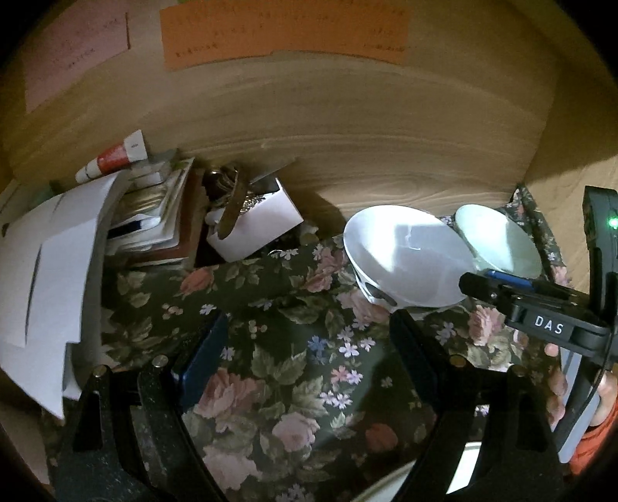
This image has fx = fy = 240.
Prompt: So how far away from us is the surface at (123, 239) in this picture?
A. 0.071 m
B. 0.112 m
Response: B. 0.112 m

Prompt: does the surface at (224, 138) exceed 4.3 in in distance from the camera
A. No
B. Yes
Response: B. Yes

